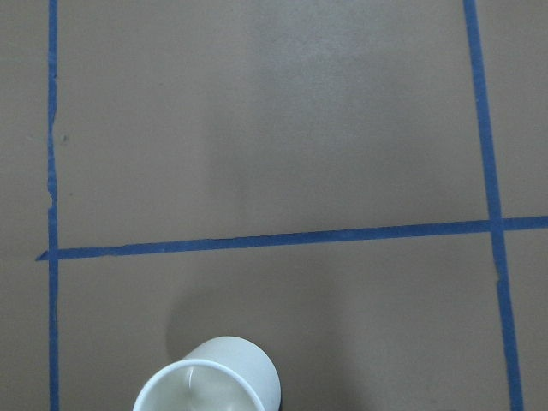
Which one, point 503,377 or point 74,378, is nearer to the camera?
point 503,377

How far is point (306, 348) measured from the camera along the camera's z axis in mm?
341

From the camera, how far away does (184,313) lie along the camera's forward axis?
0.359 meters

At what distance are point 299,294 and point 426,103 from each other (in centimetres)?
19.9

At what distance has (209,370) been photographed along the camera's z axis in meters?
0.350

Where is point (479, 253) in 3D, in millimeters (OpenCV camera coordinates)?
(168, 41, 326)

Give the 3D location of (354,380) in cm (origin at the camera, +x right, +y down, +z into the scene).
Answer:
(6.7, 14.8, 33.2)

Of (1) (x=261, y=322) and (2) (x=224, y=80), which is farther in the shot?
(2) (x=224, y=80)

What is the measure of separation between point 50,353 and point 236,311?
7.36 inches

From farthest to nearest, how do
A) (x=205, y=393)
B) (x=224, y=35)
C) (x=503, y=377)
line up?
(x=224, y=35) > (x=205, y=393) > (x=503, y=377)

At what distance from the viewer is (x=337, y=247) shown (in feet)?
1.126

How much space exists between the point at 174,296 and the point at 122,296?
51 mm

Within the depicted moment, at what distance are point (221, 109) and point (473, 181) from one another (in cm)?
23.1

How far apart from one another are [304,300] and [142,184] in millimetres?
185

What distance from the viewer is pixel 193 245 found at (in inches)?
14.28

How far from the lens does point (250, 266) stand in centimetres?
35.3

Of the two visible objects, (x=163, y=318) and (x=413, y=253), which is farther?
(x=163, y=318)

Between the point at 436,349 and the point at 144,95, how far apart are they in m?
0.347

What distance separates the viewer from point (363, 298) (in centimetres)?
33.7

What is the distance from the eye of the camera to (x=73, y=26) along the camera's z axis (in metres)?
0.400

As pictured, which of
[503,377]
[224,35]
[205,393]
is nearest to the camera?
[503,377]

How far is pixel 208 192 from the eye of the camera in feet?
1.197

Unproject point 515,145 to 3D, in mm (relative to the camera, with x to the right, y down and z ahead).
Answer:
(199, -49, 328)
